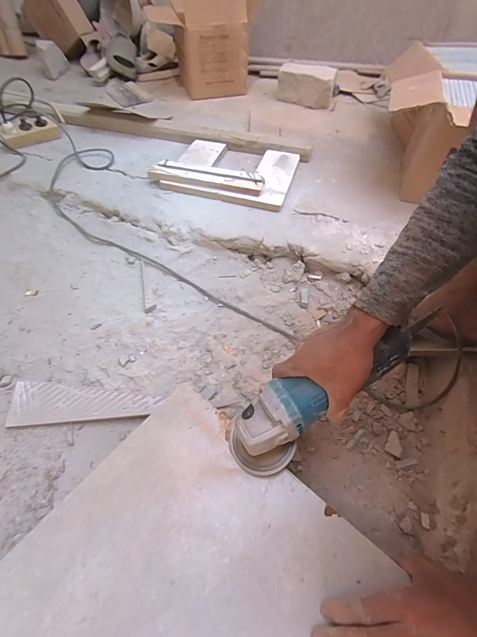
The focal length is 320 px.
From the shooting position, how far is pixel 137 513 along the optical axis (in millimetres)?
401

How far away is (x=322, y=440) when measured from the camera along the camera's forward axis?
54.4 cm

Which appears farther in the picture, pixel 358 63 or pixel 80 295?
pixel 358 63

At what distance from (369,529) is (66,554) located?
392 mm

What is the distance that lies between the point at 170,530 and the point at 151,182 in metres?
0.780

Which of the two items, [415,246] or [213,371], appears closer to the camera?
[415,246]

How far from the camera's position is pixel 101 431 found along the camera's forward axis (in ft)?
1.807

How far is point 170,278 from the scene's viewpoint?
717 mm

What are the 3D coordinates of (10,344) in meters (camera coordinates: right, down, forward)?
(-0.441, 0.049, 0.627)

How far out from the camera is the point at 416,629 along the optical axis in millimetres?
308

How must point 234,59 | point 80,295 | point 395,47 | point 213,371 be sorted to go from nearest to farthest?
1. point 213,371
2. point 80,295
3. point 234,59
4. point 395,47

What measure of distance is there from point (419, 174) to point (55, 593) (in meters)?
0.952

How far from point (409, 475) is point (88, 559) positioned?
17.73 inches

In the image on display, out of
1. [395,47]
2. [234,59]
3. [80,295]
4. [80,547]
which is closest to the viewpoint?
[80,547]

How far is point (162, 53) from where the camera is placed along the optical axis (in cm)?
143.2

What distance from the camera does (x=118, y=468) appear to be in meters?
0.433

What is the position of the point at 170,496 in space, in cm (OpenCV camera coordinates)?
(-8.4, 21.9, 41.2)

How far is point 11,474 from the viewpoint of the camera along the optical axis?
504 millimetres

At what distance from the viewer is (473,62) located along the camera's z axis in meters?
0.864

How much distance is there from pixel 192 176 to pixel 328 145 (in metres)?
0.475

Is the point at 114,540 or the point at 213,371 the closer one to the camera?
the point at 114,540

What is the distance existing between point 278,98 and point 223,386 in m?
1.171

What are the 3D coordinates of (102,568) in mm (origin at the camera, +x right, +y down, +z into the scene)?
(-152, 277, 371)
